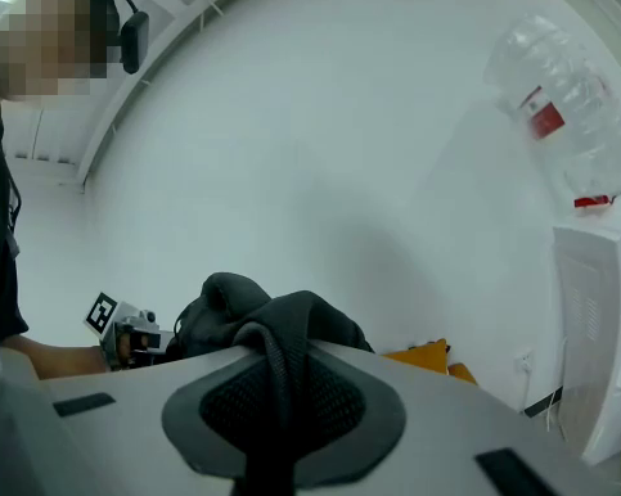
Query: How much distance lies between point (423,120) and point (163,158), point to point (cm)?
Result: ~126.1cm
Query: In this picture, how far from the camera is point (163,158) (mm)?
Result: ~882mm
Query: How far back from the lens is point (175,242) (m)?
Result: ~0.872m
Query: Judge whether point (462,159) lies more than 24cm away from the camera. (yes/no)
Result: yes
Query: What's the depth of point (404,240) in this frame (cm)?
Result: ~55.9cm
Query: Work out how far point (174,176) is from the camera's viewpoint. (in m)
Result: ~0.855m
